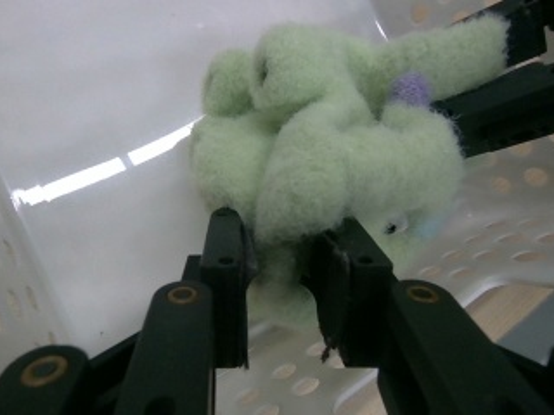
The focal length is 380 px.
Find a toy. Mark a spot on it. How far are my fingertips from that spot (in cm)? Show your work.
Where the fingertips would meet: pixel (281, 232), depth ≈ 11.4 cm
Toy: pixel (324, 146), depth ≈ 8.0 cm
Forward = object depth - fingertip depth = 8.0 - 11.4 = -3.4 cm
Right of the fingertips ≈ 0.6 cm
Down from the fingertips ≈ -2.1 cm
Straight-line distance = sqrt(forward^2 + right^2 + down^2) = sqrt((-3.4)^2 + 0.6^2 + (-2.1)^2) = 4.0 cm
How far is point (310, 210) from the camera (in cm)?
8.0
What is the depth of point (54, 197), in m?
0.137
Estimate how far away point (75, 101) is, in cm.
14.4
